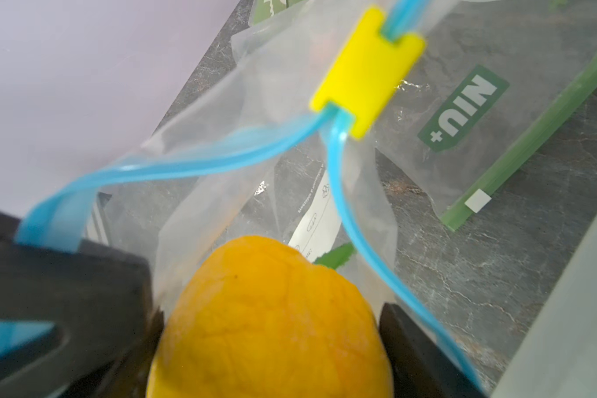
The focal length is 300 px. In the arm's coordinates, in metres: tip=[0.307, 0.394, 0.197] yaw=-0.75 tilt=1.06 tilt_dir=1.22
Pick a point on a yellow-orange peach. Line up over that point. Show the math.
Yellow-orange peach: pixel (264, 361)
Going straight down, the gripper lands at: (270, 324)
Error right in the picture ≈ 0.015 m, after correcting for the viewing angle (in raw pixels, the point is left of the landing spot)
Error up in the picture ≈ -0.007 m
Picture right, in the arm's axes = (cos(yaw), sin(yaw)) = (cos(-0.75), sin(-0.75)) = (0.732, -0.682)
Picture up, in the arm's axes = (-sin(yaw), cos(yaw)) = (0.682, 0.732)
Move = error right × picture right + error up × picture up = 0.015 × (0.732, -0.682) + (-0.007) × (0.682, 0.732) = (0.006, -0.015) m
Target = tip + move = (0.307, 0.394) + (0.006, -0.015) = (0.313, 0.379) m
Distance to move = √(0.006² + (-0.015)²) = 0.016 m
Lined up already (within 0.02 m)? 0.016 < 0.02, so yes
